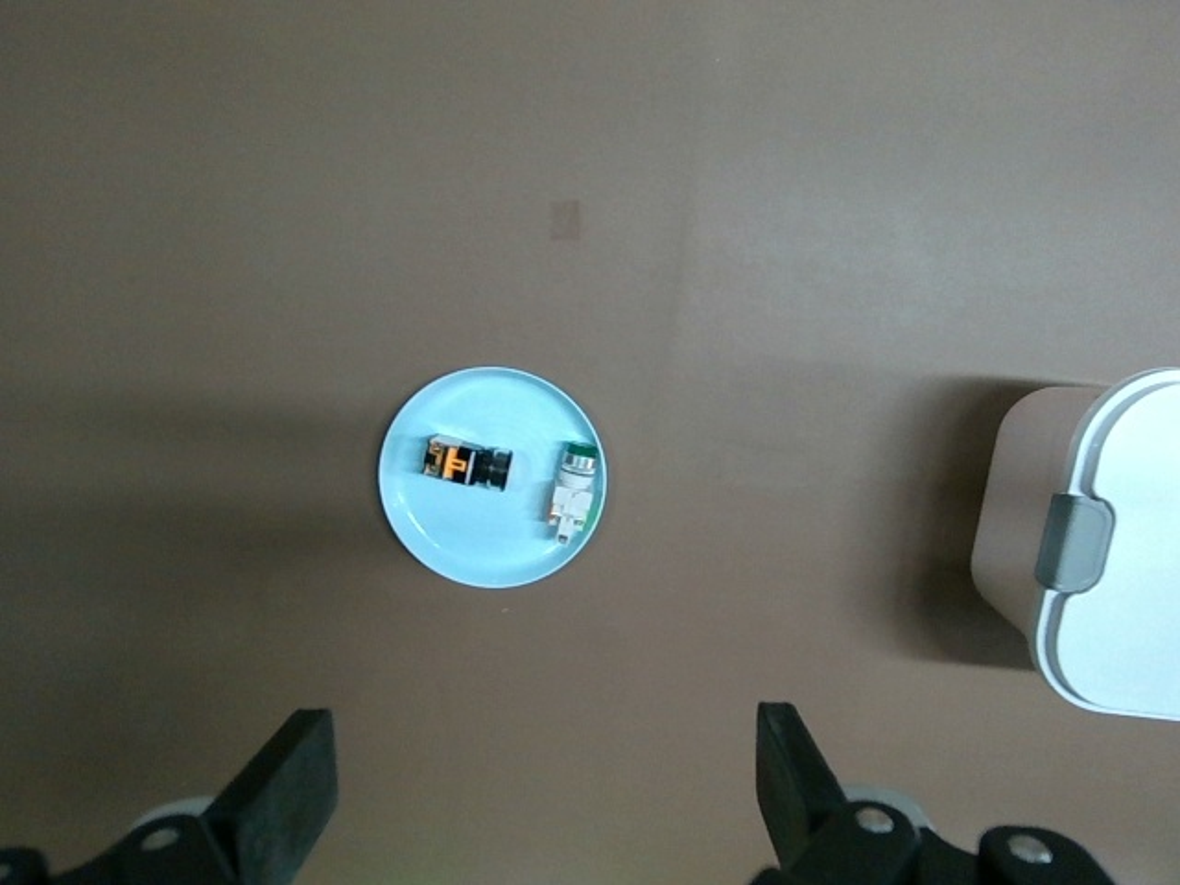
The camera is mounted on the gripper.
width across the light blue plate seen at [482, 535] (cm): 18.6
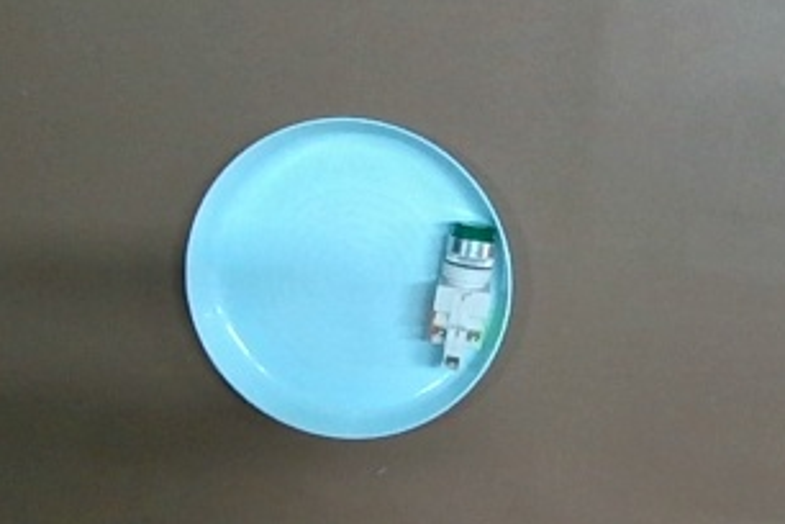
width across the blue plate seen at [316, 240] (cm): 18.5
